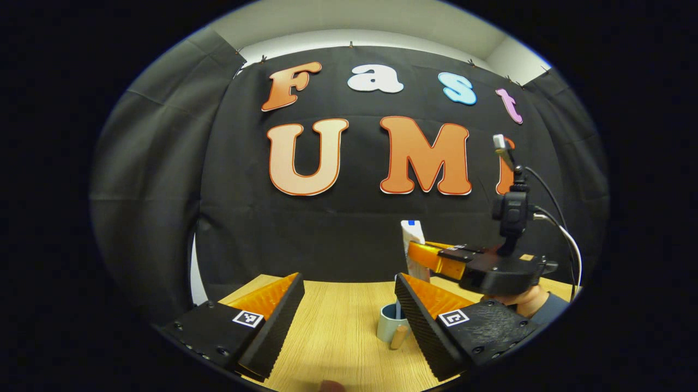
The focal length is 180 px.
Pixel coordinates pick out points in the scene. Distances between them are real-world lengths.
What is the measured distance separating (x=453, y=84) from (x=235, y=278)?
156.9cm

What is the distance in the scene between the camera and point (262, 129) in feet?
2.14

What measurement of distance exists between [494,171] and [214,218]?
3.980 ft

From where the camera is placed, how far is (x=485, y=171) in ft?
1.82

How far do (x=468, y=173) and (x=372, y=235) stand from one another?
1.625ft

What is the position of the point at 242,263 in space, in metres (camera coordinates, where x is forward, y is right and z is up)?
(0.622, -0.467, -0.319)

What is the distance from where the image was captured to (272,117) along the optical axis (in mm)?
652

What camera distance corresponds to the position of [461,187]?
599 millimetres

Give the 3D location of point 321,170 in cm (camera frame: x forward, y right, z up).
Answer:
(63.9, -10.0, 12.6)

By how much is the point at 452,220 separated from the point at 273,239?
0.74 m

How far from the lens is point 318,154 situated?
646mm

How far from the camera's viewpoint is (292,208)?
651mm

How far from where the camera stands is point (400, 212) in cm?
63.2

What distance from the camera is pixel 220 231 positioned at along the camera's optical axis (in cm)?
59.2

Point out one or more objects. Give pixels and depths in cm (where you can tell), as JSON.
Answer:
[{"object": "cup", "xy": [391, 322], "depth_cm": 27.5}, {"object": "desk", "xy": [337, 338]}]
